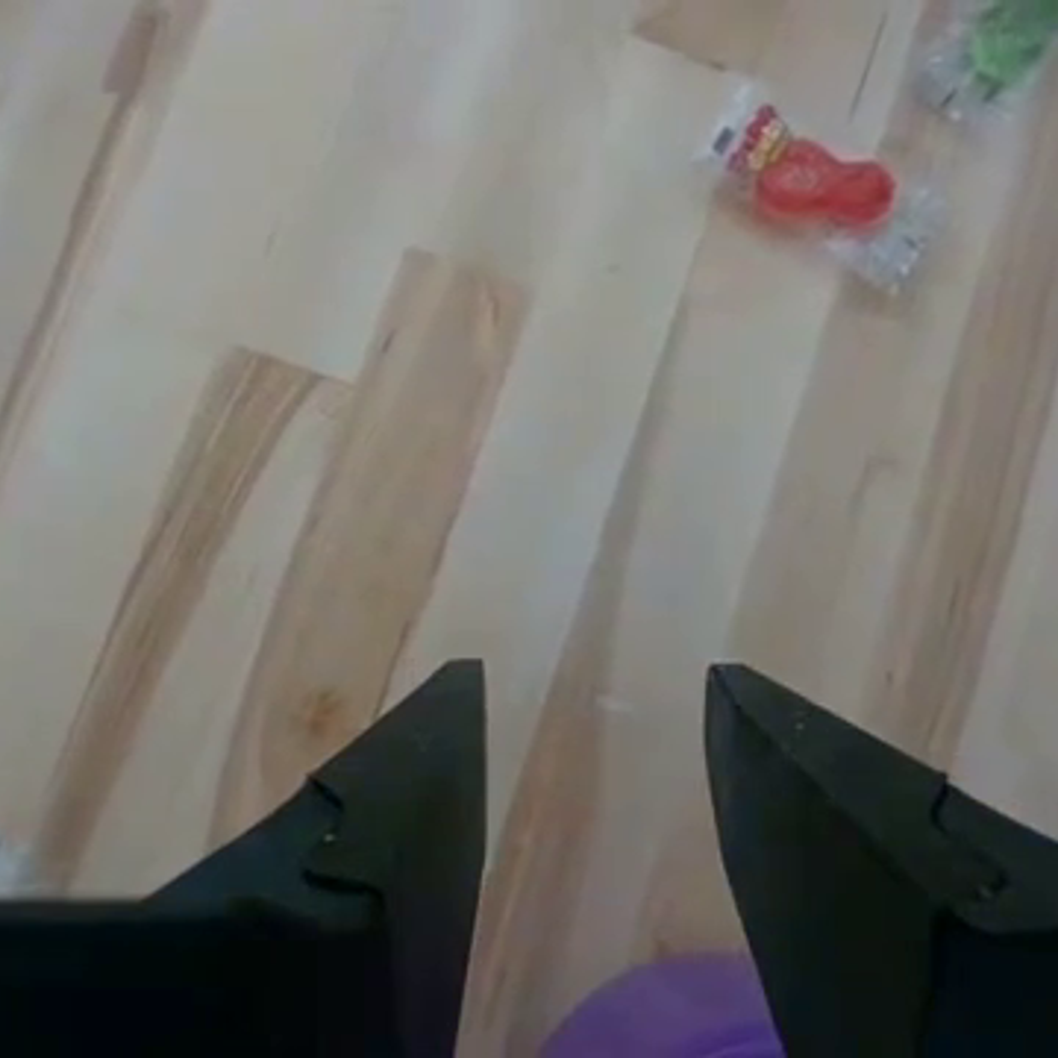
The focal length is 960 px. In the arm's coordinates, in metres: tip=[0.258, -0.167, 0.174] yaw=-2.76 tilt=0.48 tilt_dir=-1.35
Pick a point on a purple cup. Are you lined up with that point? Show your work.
Purple cup: pixel (686, 1009)
Spot straight below the gripper: (501, 674)
Error right in the picture: about 0.045 m
Error up in the picture: about -0.085 m
Picture right, in the arm's axes = (cos(yaw), sin(yaw)) = (cos(-2.76), sin(-2.76)) = (-0.928, -0.372)
Picture up, in the arm's axes = (-sin(yaw), cos(yaw)) = (0.372, -0.928)
Move = error right * picture right + error up * picture up = 0.045 * (-0.928, -0.372) + (-0.085) * (0.372, -0.928) = (-0.073, 0.062) m
Target = tip + move = (0.258, -0.167) + (-0.073, 0.062) = (0.185, -0.105) m
Length of the move = sqrt((-0.073)^2 + 0.062^2) = 0.096 m
Lined up (within 0.02 m)? 0.096 >= 0.02, so no
